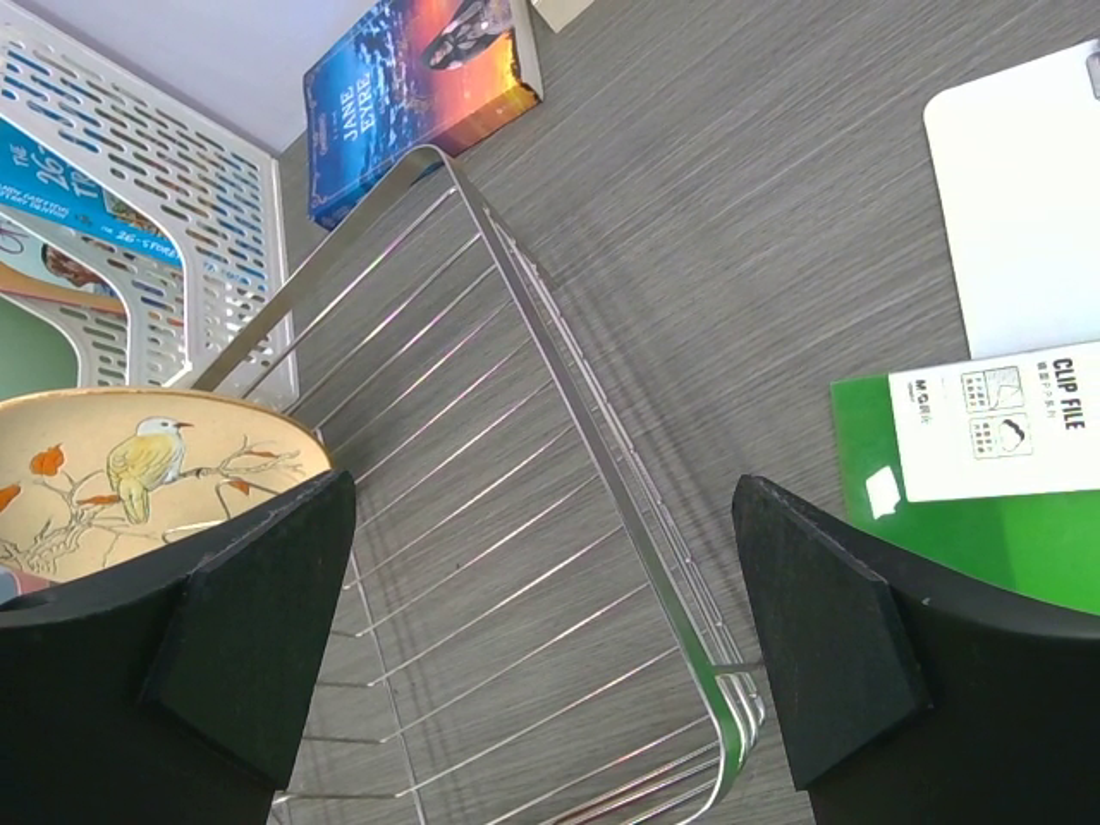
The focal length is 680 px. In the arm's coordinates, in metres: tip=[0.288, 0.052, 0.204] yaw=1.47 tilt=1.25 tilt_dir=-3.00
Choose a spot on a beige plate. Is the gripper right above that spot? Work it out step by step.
Beige plate: pixel (112, 473)
Where the gripper would land: (792, 557)
Error right in the image ≈ -0.332 m
Error up in the image ≈ 0.050 m
Image right, in the arm's axes = (cos(yaw), sin(yaw)) = (cos(1.47), sin(1.47)) = (0.101, 0.995)
Image up, in the arm's axes = (-sin(yaw), cos(yaw)) = (-0.995, 0.101)
Move = error right * image right + error up * image up = -0.332 * (0.101, 0.995) + 0.050 * (-0.995, 0.101) = (-0.083, -0.325) m
Target = tip + move = (0.288, 0.052) + (-0.083, -0.325) = (0.205, -0.273) m
Distance to move = sqrt((-0.083)^2 + (-0.325)^2) = 0.335 m
Lined up (within 0.02 m)? 0.335 >= 0.02, so no
